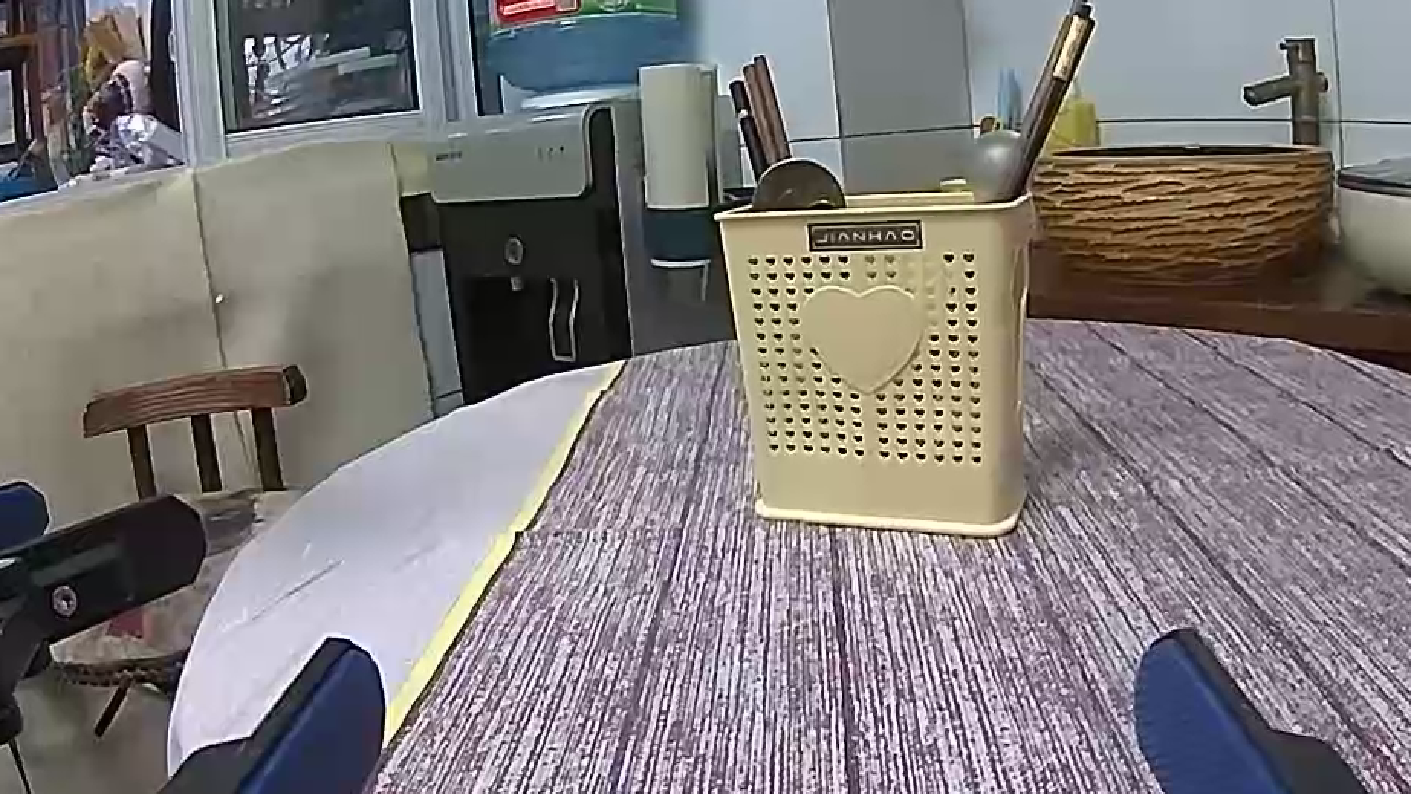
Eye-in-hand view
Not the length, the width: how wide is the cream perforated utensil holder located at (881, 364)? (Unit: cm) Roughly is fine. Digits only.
13
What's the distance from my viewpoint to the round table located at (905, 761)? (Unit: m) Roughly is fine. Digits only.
0.28
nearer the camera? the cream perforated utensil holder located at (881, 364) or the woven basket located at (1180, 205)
cream perforated utensil holder
